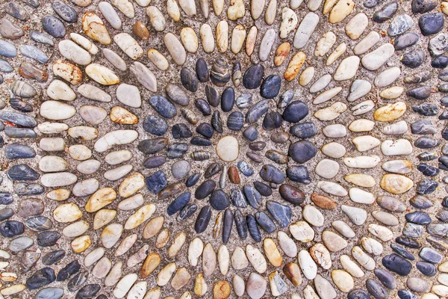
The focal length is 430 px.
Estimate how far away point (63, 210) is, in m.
0.60
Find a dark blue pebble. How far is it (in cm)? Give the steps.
Location: (227, 225)
Edge pixels: (225, 243), (229, 208)
Size in pixels = sqrt((229 - 225)^2 + (243 - 208)^2) = 35 px
Actual size: about 4.9 cm
Depth = focal length * actual size / size in pixels = 430 * 4.9 / 35 = 60.2 cm
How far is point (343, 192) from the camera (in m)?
0.61
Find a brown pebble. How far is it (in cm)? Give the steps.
Location: (32, 72)
Edge pixels: (19, 67), (47, 78)
Size in pixels = sqrt((47 - 19)^2 + (78 - 67)^2) = 30 px
Actual size: about 4.1 cm
Depth = focal length * actual size / size in pixels = 430 * 4.1 / 30 = 58.8 cm
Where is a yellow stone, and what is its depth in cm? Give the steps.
Location: (396, 183)
Edge pixels: (379, 182), (413, 185)
Size in pixels = sqrt((413 - 379)^2 + (185 - 182)^2) = 34 px
Actual size: about 4.7 cm
Depth = focal length * actual size / size in pixels = 430 * 4.7 / 34 = 59.4 cm
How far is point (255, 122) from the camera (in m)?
0.61
